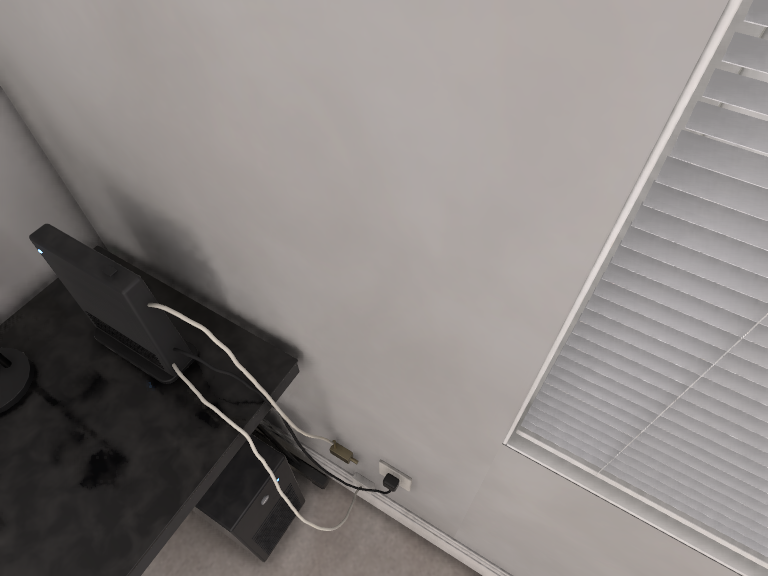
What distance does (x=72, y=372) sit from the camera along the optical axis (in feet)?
3.091

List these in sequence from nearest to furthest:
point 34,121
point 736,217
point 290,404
point 736,217 → point 34,121 → point 290,404

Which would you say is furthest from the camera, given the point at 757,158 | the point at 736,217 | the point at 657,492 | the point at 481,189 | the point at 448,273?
the point at 657,492

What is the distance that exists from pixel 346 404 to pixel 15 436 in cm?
56.4

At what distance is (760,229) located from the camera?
0.379 m

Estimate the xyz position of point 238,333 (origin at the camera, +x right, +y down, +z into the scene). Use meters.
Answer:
(-0.273, 0.085, 0.990)

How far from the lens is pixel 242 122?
0.570 meters

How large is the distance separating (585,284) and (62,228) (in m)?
1.013

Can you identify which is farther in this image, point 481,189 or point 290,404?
point 290,404

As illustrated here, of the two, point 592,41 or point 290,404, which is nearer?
point 592,41

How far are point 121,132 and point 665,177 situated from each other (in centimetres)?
68.7

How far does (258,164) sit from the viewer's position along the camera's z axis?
0.612 m

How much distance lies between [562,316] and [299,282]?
1.301ft

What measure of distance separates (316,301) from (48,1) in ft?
1.592

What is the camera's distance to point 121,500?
813 millimetres

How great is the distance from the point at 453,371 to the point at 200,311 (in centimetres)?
54.5

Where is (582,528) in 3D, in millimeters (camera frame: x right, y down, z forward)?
(324, 393, 863)

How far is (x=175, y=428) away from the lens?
0.881m

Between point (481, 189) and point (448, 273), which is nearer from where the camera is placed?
point (481, 189)

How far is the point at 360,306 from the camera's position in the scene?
0.726 m

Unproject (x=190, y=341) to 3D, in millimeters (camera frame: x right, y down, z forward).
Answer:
(-359, 99, 980)

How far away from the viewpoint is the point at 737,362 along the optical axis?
1.553 feet

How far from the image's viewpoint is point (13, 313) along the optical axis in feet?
3.411
